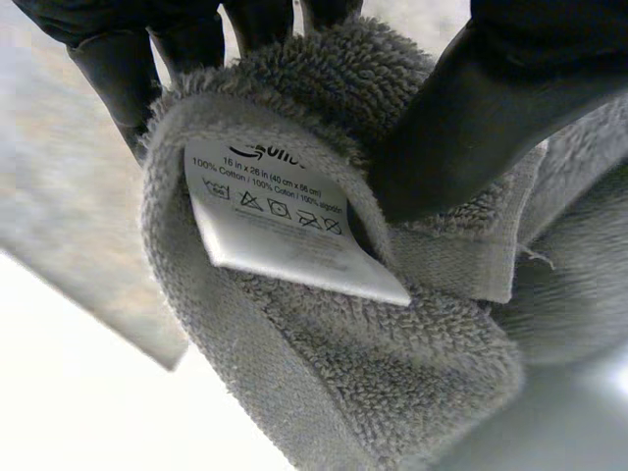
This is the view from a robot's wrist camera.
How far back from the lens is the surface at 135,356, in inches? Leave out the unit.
24.7
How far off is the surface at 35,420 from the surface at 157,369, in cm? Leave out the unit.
21.6
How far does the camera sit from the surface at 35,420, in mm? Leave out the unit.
431
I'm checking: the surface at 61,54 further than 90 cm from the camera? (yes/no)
No
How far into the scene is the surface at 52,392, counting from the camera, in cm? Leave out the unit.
45.0
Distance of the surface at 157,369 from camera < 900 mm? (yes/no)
Yes
